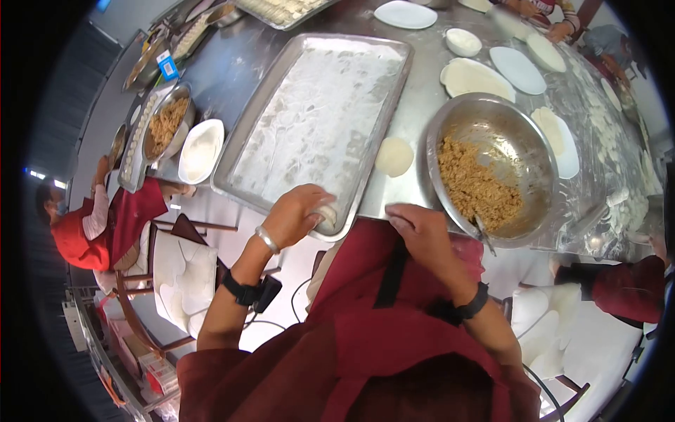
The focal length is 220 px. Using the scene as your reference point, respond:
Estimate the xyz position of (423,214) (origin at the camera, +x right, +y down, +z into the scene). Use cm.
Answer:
(9.9, 0.4, 29.2)

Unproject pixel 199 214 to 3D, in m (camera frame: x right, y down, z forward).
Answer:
(-1.016, 0.020, 1.177)

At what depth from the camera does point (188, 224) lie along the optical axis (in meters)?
0.682

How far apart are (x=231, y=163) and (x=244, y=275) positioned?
0.288m

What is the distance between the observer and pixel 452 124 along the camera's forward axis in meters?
0.361

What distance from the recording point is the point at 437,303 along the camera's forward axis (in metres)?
0.320

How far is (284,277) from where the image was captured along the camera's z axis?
1040mm

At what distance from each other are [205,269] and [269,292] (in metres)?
0.449

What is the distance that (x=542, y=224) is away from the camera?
27.6 cm

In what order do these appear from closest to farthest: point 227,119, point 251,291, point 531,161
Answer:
point 251,291
point 531,161
point 227,119

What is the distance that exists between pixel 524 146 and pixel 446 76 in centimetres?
23.8

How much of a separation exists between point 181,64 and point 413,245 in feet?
3.918

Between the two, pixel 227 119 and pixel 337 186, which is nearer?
pixel 337 186

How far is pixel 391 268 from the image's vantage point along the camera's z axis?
0.373 meters

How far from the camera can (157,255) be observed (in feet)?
1.959

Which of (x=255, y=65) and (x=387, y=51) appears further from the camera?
(x=255, y=65)

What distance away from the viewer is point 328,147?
42.8 cm

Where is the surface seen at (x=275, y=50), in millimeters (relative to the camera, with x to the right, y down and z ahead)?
(-241, -501, 507)

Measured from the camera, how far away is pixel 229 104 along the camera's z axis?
49.5cm

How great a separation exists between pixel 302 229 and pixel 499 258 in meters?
0.970

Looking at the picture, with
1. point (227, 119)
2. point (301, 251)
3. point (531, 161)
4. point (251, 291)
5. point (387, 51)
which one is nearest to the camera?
point (251, 291)

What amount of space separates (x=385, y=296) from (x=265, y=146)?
0.396m

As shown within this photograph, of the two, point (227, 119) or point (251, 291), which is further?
point (227, 119)
